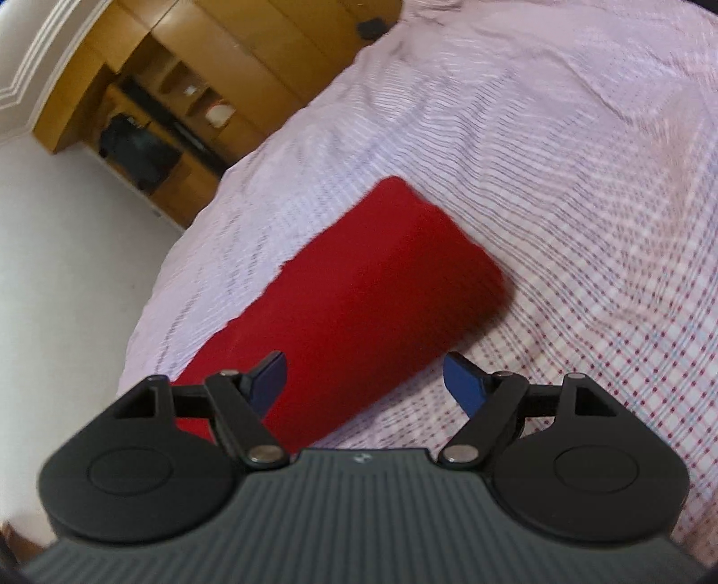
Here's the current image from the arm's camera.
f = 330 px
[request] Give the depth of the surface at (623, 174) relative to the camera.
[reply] 14.9 cm
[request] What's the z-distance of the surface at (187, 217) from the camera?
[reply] 313.9 cm
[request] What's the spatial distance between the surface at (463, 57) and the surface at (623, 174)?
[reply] 39.4 cm
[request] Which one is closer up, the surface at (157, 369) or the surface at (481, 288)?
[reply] the surface at (481, 288)
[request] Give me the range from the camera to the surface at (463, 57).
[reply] 41.6 cm
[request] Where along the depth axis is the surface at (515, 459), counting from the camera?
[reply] 5.3 cm
